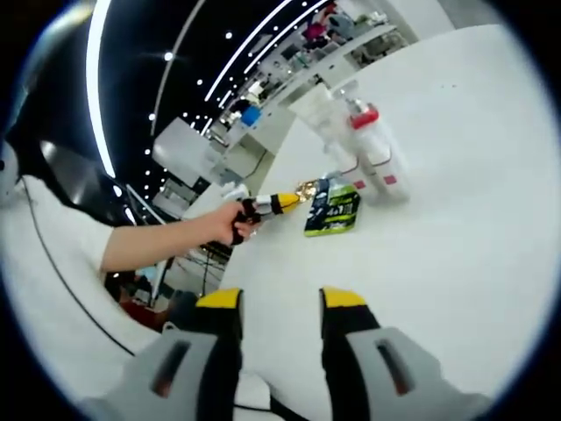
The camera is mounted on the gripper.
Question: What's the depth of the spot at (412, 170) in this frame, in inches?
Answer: It's about 9.3 in away.

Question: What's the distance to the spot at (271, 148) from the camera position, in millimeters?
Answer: Around 3091 mm.

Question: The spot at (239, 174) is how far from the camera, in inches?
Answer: 152.6 in from the camera.

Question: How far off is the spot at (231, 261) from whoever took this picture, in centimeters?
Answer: It's about 54.4 cm away.

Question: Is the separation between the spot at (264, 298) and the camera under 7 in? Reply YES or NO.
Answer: NO

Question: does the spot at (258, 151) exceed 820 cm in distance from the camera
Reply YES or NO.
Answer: NO

